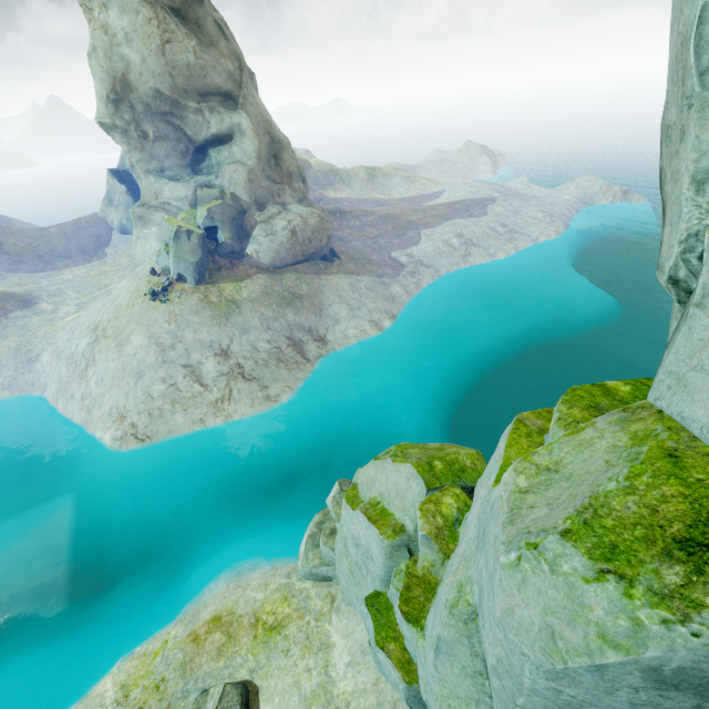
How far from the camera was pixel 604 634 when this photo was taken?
2045 millimetres

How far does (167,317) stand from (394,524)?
76.8 feet

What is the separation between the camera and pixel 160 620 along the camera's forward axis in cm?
1566

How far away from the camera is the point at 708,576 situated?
6.09 ft

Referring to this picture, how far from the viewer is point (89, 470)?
23.2 meters

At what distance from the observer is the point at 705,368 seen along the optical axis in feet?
7.31

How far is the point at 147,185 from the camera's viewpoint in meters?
31.6

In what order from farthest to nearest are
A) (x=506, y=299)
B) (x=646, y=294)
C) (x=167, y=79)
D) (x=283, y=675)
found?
(x=646, y=294), (x=506, y=299), (x=167, y=79), (x=283, y=675)

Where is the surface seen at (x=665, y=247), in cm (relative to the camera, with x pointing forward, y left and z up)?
(267, -234, 81)

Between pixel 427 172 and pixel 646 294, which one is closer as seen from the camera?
pixel 646 294

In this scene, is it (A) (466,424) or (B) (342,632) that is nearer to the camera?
(B) (342,632)

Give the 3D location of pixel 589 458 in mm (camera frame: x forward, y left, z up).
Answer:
(2832, -1881, -827)

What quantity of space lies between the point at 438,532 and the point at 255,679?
11722mm

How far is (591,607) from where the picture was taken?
6.91 feet

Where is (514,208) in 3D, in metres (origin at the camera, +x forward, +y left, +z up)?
(49.56, -22.38, 20.37)

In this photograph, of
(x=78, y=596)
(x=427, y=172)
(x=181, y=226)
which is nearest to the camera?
(x=78, y=596)

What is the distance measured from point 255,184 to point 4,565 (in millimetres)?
31778

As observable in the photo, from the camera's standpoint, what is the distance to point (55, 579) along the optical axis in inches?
823

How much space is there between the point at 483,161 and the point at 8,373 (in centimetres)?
8897

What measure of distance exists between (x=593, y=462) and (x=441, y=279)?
3834 centimetres

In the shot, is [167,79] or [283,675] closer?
[283,675]

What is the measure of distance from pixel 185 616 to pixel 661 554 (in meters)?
18.6

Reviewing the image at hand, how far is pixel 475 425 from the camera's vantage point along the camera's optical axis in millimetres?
30406
